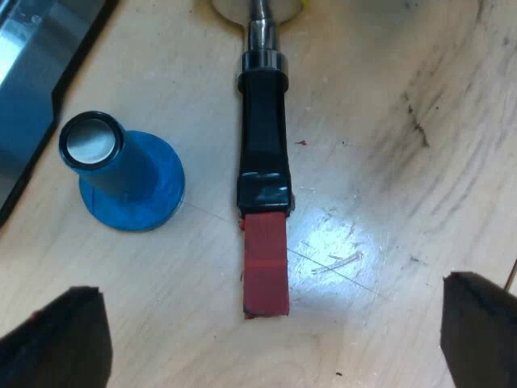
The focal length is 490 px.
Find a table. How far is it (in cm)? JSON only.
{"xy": [404, 162], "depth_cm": 25.6}
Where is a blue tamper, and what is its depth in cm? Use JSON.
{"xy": [120, 174], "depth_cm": 19.9}
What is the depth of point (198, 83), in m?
0.264
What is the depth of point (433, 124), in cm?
26.0
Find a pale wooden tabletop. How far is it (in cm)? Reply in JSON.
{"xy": [404, 202], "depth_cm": 25.3}
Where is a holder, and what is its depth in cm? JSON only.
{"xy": [262, 138], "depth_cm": 23.3}
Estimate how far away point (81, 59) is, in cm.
26.4
